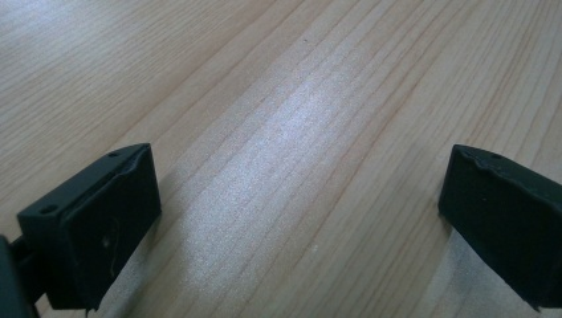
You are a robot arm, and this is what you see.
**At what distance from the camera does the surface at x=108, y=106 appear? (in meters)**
0.111 m

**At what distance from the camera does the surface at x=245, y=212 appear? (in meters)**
0.097 m

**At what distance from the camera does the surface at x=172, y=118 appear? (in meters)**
0.110 m

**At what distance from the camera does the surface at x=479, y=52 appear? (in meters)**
0.124 m

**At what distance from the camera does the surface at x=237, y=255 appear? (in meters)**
0.091 m

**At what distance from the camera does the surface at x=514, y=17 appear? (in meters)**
0.132 m

